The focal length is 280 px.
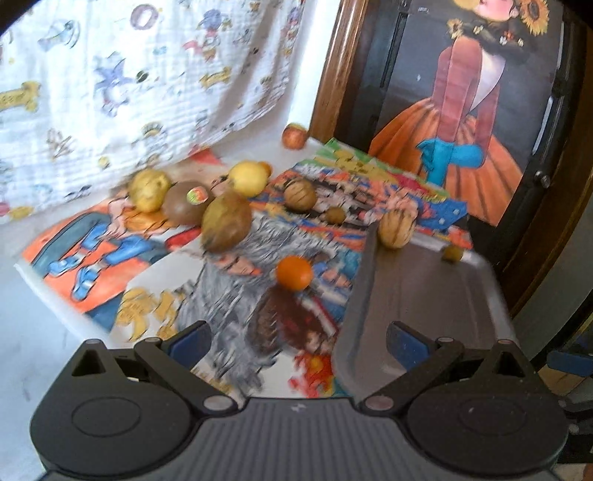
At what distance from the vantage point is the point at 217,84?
0.341m

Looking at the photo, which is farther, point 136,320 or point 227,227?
point 227,227

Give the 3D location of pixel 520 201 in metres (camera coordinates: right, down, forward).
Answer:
(0.841, -0.211, 0.777)

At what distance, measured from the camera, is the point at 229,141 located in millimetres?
509

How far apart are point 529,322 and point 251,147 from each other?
98.2 cm

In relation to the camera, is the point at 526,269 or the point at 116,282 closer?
the point at 116,282

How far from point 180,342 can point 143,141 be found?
0.913 feet

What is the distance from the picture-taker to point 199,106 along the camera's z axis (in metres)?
0.335

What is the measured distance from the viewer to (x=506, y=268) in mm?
913

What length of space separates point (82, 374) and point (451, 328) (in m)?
0.301

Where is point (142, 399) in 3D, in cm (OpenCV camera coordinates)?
(-3.9, 3.6, 5.4)

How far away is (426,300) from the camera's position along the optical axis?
28.3 cm

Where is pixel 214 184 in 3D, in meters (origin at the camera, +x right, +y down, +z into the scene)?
(-0.130, -0.111, 0.400)

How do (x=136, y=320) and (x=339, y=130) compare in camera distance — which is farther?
(x=339, y=130)

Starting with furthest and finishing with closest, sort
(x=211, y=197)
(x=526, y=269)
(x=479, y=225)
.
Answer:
1. (x=479, y=225)
2. (x=526, y=269)
3. (x=211, y=197)

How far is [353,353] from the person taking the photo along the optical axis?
0.202m

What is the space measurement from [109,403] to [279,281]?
193 mm

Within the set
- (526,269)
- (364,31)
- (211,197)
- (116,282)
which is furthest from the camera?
(526,269)

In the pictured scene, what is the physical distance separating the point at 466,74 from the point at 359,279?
884 millimetres

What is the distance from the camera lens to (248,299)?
0.723 ft

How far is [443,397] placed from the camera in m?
0.056

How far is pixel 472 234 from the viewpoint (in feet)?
3.024

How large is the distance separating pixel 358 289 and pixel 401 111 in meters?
0.806
